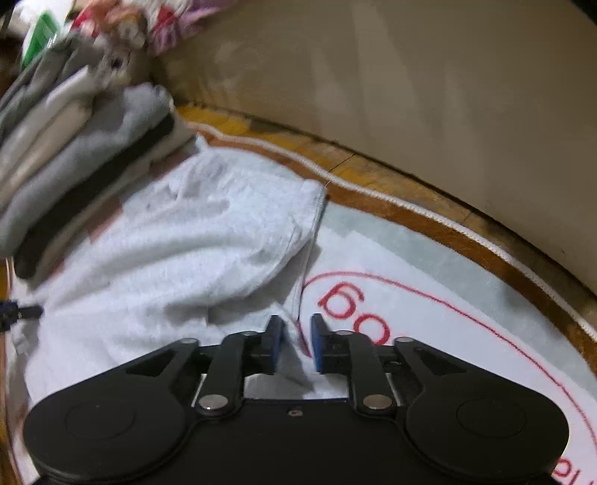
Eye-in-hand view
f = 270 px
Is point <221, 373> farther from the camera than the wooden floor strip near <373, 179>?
No
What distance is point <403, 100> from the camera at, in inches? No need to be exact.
7
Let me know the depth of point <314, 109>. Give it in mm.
267
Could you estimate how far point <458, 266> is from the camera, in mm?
167
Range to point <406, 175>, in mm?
237
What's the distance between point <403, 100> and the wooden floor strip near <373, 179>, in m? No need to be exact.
0.09
